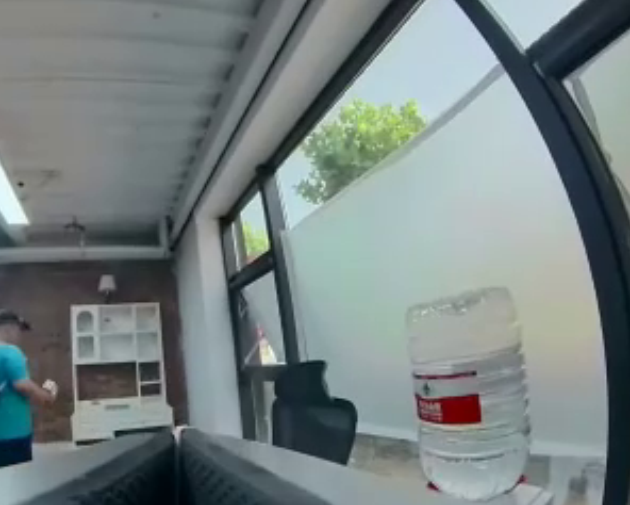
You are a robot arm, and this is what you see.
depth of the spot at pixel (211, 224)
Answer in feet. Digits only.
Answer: 11.5
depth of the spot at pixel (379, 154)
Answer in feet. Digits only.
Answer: 6.0
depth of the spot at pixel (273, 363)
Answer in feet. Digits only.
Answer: 9.4
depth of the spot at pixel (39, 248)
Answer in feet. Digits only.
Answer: 9.9
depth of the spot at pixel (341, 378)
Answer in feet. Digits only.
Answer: 6.8
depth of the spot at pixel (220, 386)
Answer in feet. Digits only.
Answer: 10.2
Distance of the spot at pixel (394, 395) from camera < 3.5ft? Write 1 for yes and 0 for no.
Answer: 0
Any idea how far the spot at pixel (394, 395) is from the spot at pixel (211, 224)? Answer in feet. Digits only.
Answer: 8.5
